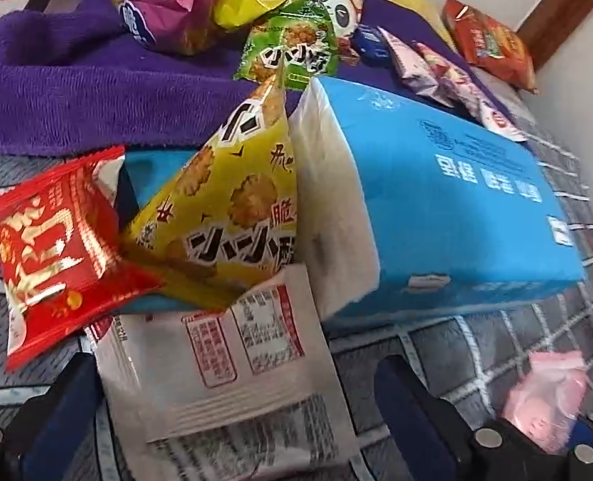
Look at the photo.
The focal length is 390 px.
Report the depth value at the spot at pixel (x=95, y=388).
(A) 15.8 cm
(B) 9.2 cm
(B)
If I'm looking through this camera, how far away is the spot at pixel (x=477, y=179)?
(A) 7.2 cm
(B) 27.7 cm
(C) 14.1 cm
(C)
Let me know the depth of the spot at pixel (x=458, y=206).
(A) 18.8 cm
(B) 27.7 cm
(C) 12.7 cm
(C)
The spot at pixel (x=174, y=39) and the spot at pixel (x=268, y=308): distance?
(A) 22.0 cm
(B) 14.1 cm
(B)
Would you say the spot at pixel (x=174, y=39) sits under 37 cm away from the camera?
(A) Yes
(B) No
(A)
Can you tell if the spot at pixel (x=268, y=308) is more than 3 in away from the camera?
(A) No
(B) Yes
(B)
